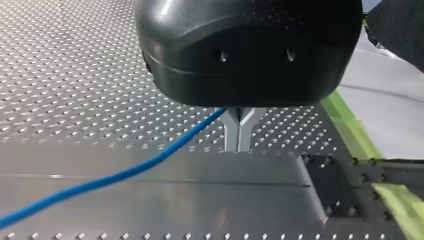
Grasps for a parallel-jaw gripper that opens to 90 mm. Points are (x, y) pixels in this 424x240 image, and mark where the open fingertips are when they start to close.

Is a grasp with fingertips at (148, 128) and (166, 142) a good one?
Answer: No

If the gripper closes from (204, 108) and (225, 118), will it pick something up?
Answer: No

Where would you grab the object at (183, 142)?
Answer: [[179, 131], [199, 144]]

